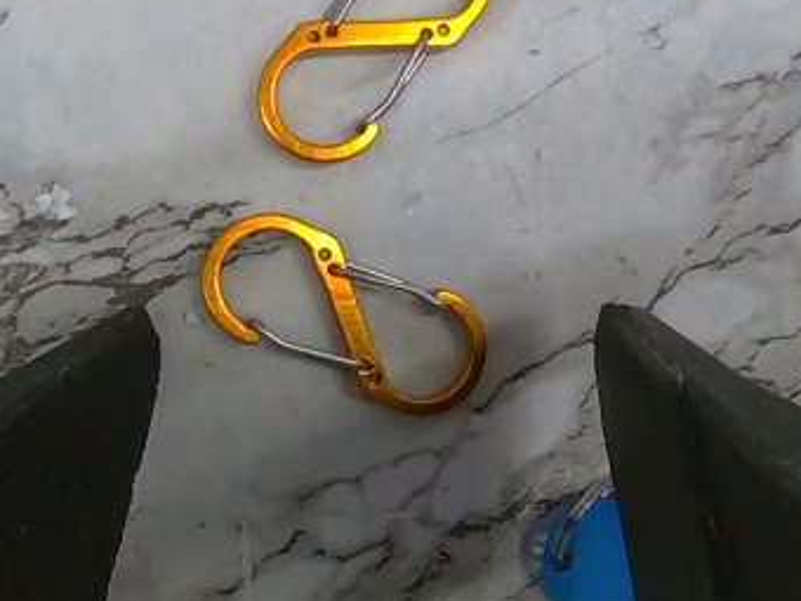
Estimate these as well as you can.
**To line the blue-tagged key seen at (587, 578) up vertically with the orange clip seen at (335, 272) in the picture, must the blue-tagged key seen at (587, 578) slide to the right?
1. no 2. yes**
1.

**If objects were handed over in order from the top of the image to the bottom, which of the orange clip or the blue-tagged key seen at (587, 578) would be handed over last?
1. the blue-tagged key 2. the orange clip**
1.

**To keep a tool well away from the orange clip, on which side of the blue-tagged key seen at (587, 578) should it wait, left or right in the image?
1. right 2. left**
1.

